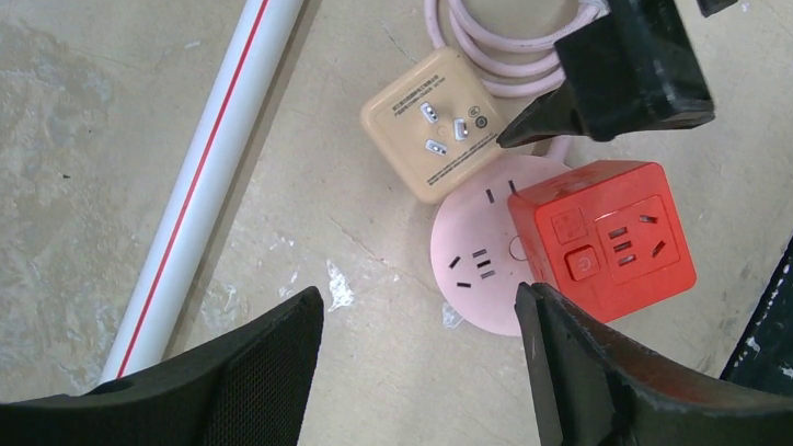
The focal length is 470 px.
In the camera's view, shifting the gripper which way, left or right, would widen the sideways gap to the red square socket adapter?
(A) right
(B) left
(B) left
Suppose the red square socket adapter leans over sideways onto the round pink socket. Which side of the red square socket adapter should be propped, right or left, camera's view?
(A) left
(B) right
(A) left
